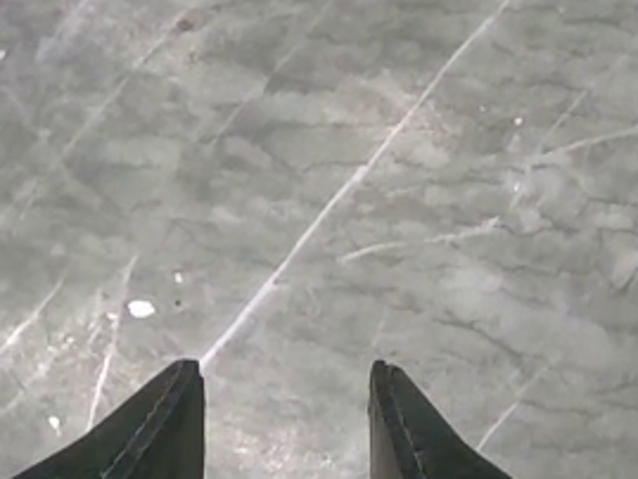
**Question:** What distance separates pixel column 466, row 138 from the camera?
**Answer:** 26.2 cm

**Question:** Let me know the depth of pixel column 138, row 382.
**Answer:** 28.2 cm

**Question:** What's the z-distance of pixel column 596, row 46 from the camera?
**Answer:** 25.5 cm

**Question:** Find the distance between pixel column 316, row 179 and the camera.
**Answer:** 27.2 cm

**Question:** What's the camera depth reading for pixel column 221, row 226?
**Answer:** 27.9 cm

